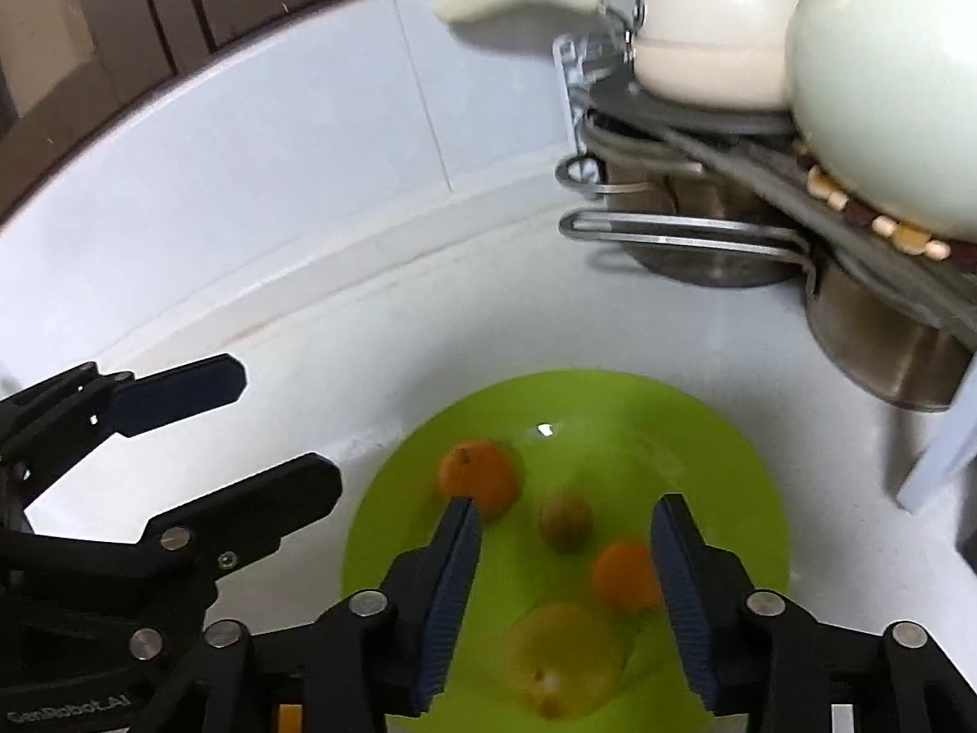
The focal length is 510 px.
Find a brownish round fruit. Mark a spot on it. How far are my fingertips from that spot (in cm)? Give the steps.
Where the fingertips would meet: pixel (569, 509), depth ≈ 12.9 cm
Brownish round fruit: pixel (565, 523), depth ≈ 23.2 cm
Ahead = object depth − fingertip depth = 23.2 − 12.9 = 10.3 cm
Right of the fingertips ≈ -0.1 cm
Down from the fingertips ≈ 3.6 cm
Total distance = √(ahead² + right² + down²) = √(10.3² + (-0.1)² + 3.6²) = 10.9 cm
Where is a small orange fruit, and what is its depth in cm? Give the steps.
Position in the image: (478, 471)
Edges: (444, 456), (516, 498)
Size in pixels = √((516 − 444)² + (498 − 456)²) = 83 px
Actual size ≈ 4.2 cm
Distance from the camera = focal length × actual size ÷ size in pixels = 510 × 4.2 ÷ 83 = 25.8 cm
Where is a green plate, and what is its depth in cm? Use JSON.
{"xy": [615, 438], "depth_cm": 27.7}
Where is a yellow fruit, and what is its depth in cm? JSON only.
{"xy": [565, 656], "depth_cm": 15.9}
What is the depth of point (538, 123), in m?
0.436
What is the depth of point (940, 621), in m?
0.173
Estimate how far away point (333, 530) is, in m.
0.269
